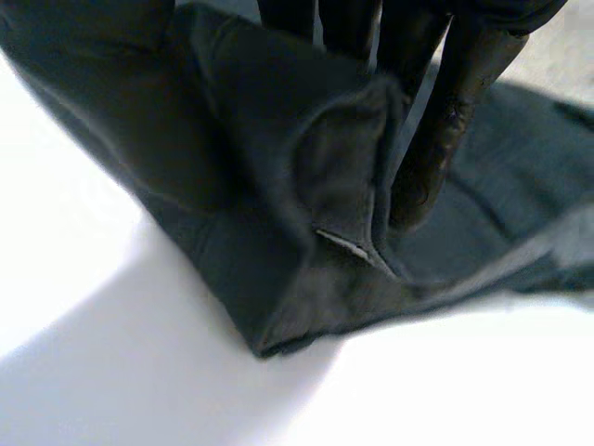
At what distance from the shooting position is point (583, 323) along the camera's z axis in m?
0.210

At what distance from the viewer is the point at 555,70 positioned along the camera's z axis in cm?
56.0

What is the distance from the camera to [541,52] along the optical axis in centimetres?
55.9

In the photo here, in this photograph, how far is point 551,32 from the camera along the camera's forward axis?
0.544 metres

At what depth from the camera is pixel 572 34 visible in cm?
53.4
